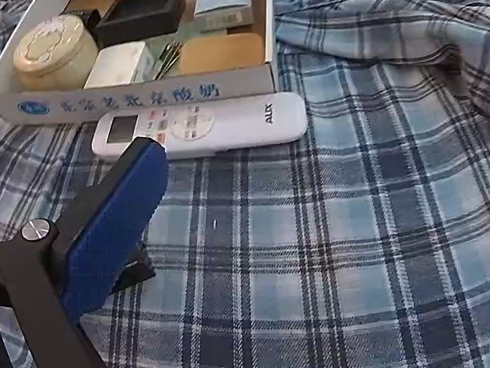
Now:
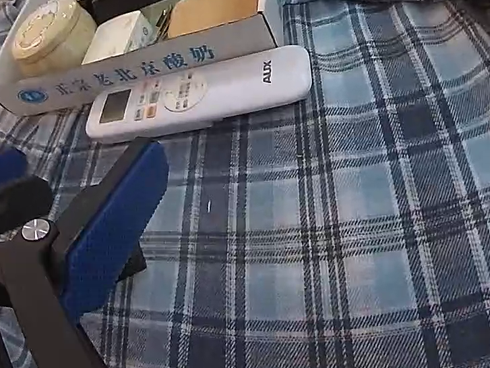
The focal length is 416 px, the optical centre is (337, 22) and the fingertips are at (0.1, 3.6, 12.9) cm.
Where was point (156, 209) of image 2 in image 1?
[157, 214]
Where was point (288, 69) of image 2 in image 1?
[287, 113]
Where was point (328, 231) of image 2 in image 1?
[321, 249]
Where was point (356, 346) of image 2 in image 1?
[347, 341]
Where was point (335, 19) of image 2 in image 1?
[324, 72]
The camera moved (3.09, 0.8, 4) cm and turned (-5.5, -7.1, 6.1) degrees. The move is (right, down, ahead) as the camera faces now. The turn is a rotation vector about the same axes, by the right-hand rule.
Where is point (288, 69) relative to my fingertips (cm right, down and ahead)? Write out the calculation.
In image 1: (287, 113)
Lens distortion: small
Without the rotation = (287, 113) rotated by (5.5, 7.1, -6.1) degrees = (347, 73)
Shift in x = 347 - 288 = 59 px
Pixels from centre = 347 - 337 = 10 px
Depth = (focal length * move right - pixels from centre * move ahead) / shift = (416 * 3.09 - 10 * 4) / 59 = (1285.44 - 40) / 59 = 1245.44 / 59 = 21.1 cm
Right of the camera = (x - centre x) * depth / focal length = (288 - 337) * 21.1 / 416 = -2.5 cm
Down from the camera = (y - centre y) * depth / focal length = (69 - 22) * 21.1 / 416 = 2.4 cm
From the fingertips = (right, down, depth) - fingertips = (-2.5, 2.4, 21.1) - (0.1, 3.6, 12.9) = (-2.6, -1.2, 8.2) cm
Is that point where the fingertips would close? no
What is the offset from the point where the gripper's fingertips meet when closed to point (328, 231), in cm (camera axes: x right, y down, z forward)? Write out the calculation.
In image 1: (321, 249)
Lens distortion: large, but it has little effect on this depth
Without the rotation = (321, 249) rotated by (5.5, 7.1, -6.1) degrees = (393, 199)
Shift in x = 393 - 328 = 65 px
Pixels from centre = 393 - 337 = 56 px
Depth = (focal length * move right - pixels from centre * move ahead) / shift = (416 * 3.09 - 56 * 4) / 65 = (1285.44 - 224) / 65 = 1061.44 / 65 = 16.3 cm
Right of the camera ≈ -0.4 cm
Down from the camera ≈ 9.0 cm
From the fingertips = (right, down, depth) - fingertips = (-0.4, 9.0, 16.3) - (0.1, 3.6, 12.9) = (-0.5, 5.4, 3.4) cm
Is that point where the fingertips would close? no
